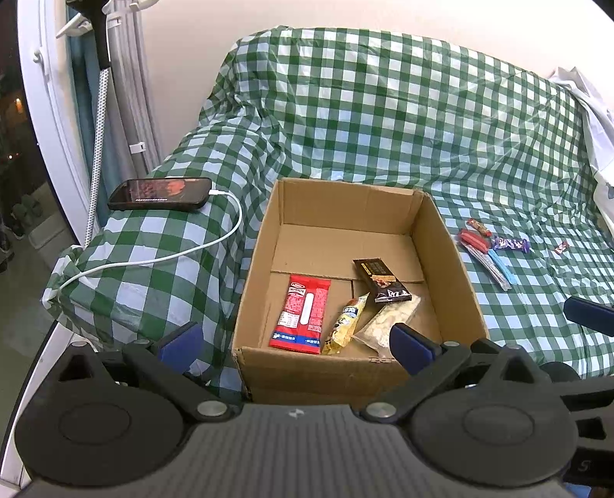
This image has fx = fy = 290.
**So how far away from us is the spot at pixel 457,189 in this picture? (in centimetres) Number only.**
73.2

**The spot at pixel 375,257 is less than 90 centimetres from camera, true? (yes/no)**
Yes.

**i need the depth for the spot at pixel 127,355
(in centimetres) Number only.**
7.7

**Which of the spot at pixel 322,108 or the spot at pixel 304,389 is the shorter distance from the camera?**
spot at pixel 304,389

